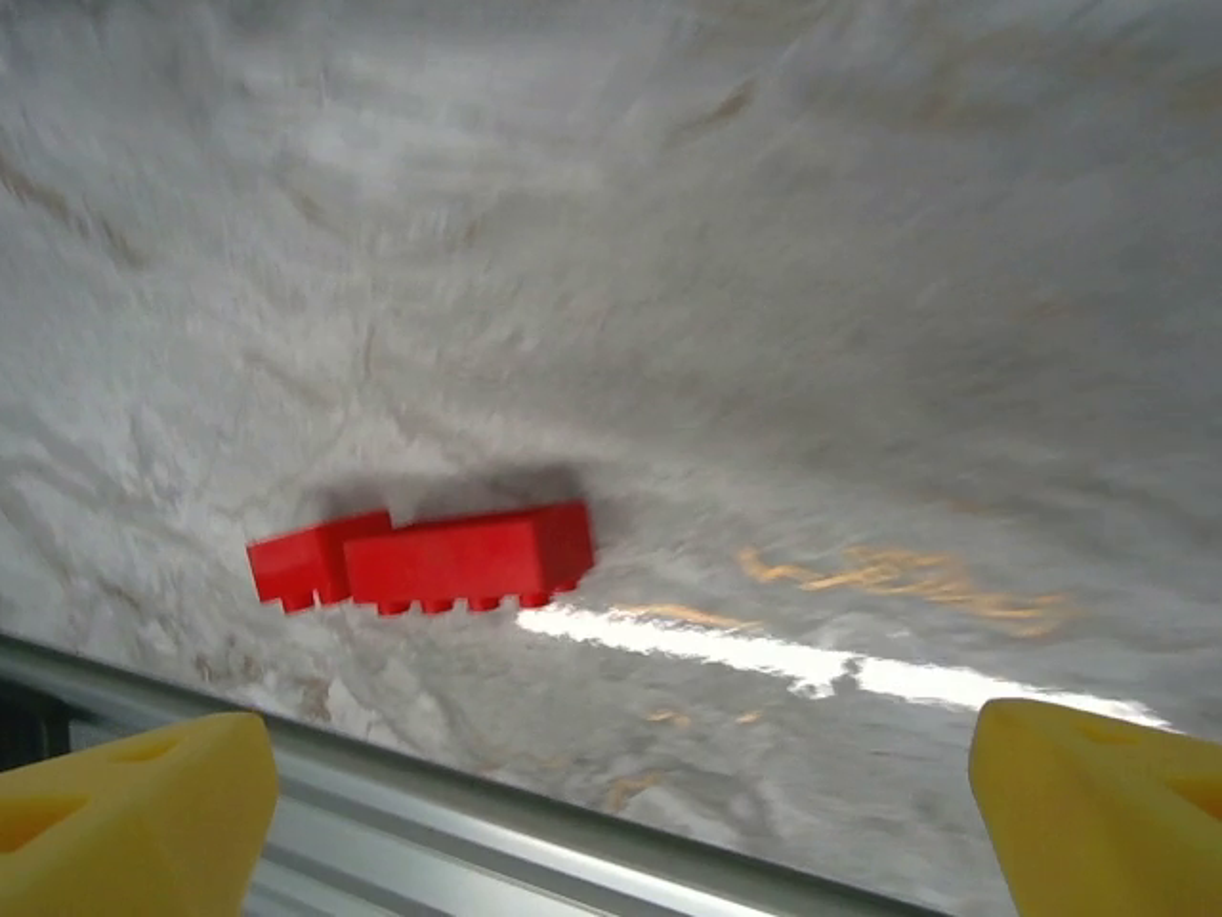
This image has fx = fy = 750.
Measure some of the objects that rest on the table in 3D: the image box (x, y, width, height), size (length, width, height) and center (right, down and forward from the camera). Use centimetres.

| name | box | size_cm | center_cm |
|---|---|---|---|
| red toy brick | [344, 502, 250, 113] | [6.4, 2.5, 3.2] | [-3.8, 2.7, 21.2] |

